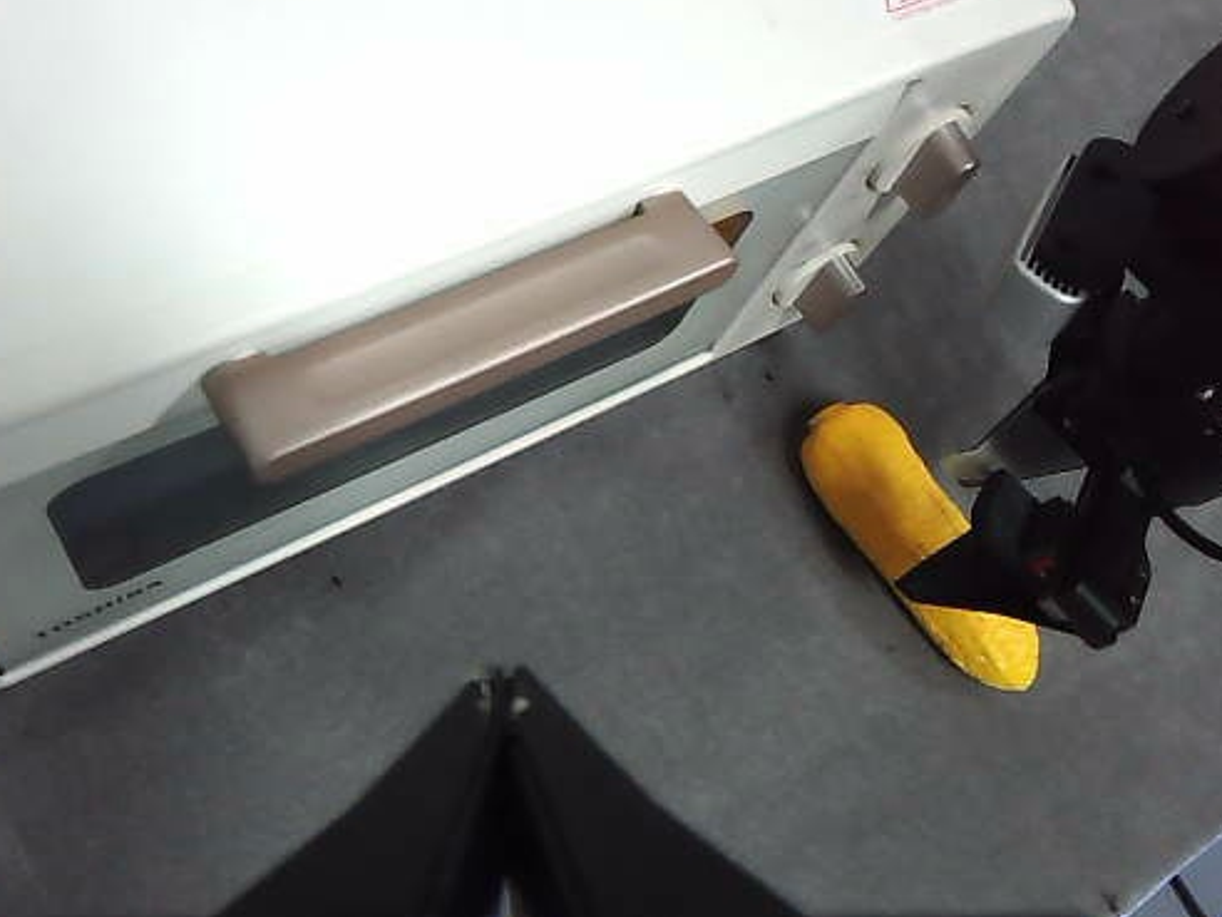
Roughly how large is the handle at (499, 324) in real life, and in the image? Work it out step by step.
Real span: about 13.2 cm
Edges: (230, 429), (721, 239)
Apparent span = sqrt((721 - 230)^2 + (429 - 239)^2) = 526 px
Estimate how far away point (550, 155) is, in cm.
27.6
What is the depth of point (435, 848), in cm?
8.8
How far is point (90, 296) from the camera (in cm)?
23.9
